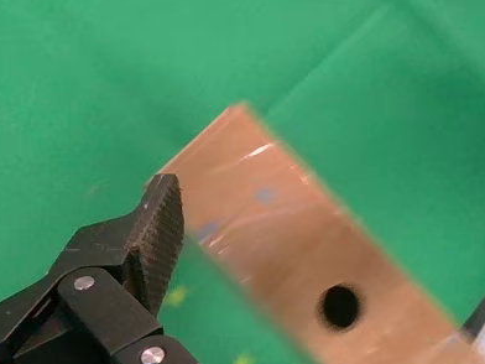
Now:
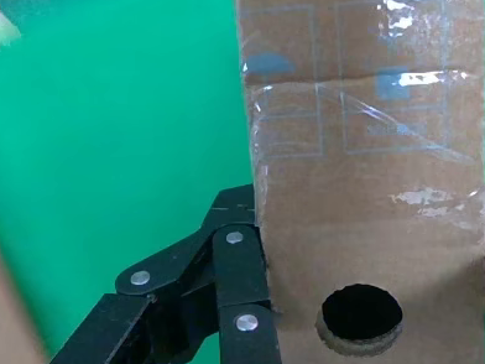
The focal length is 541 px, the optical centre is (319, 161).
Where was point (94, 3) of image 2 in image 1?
out of view
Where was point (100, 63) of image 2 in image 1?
out of view
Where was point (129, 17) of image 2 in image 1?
out of view
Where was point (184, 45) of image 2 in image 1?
out of view
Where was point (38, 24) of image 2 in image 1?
out of view
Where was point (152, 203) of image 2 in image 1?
out of view
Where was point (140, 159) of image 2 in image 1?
out of view
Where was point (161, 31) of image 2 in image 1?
out of view
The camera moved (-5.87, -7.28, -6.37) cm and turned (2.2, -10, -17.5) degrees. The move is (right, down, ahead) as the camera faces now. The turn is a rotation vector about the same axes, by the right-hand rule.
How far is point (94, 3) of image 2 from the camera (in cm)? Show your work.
Same point in image 1: out of view, so can't triangulate
Estimated depth: about 51.3 cm
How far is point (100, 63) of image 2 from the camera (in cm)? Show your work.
Same point in image 1: out of view, so can't triangulate
Estimated depth: about 51.0 cm
